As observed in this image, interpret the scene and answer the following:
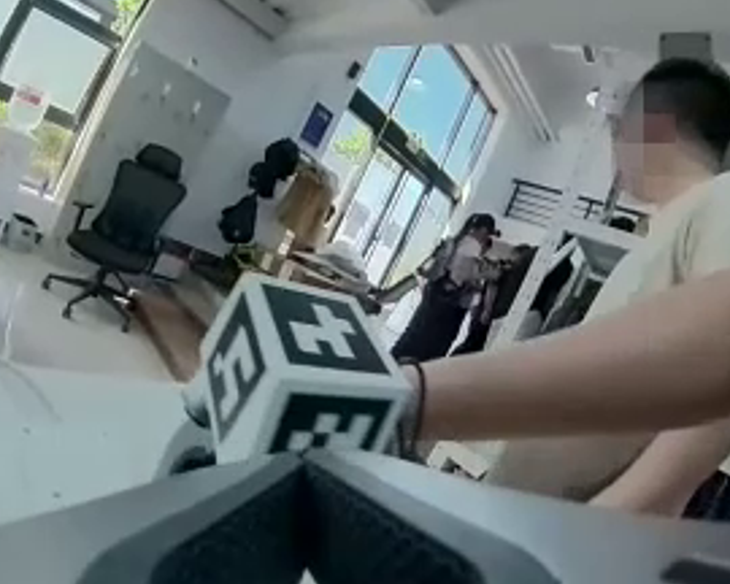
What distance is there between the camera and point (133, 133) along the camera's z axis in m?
2.537

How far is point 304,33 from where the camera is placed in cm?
316.2

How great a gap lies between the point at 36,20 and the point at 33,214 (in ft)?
5.311

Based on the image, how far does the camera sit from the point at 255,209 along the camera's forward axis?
370.9 centimetres

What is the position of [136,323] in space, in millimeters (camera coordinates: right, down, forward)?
(-1485, 230, 2418)

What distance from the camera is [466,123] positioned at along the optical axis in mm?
5382

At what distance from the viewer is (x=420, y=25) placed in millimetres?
2424

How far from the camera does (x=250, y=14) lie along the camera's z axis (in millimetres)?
3069

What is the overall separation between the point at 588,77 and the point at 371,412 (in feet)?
23.516

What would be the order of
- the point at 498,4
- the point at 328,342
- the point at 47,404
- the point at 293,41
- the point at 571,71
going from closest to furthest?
the point at 328,342 < the point at 47,404 < the point at 498,4 < the point at 293,41 < the point at 571,71

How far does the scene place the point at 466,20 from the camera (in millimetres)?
2218

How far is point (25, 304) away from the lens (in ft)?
5.934

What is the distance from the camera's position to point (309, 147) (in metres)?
4.127

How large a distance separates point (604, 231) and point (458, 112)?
187.51 inches

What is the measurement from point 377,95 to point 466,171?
1.826 m

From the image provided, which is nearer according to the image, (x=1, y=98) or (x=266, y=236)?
(x=1, y=98)

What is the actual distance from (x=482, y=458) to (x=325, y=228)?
3434 mm

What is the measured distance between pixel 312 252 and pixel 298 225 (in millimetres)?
320

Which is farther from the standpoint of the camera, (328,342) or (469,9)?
(469,9)

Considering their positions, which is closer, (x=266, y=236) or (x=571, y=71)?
(x=266, y=236)

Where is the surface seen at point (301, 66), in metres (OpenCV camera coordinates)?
(-0.597, -2.296, 3.729)

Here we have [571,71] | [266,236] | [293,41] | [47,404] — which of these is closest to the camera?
[47,404]

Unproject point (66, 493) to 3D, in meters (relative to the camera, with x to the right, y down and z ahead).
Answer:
(-0.242, 0.178, 0.273)
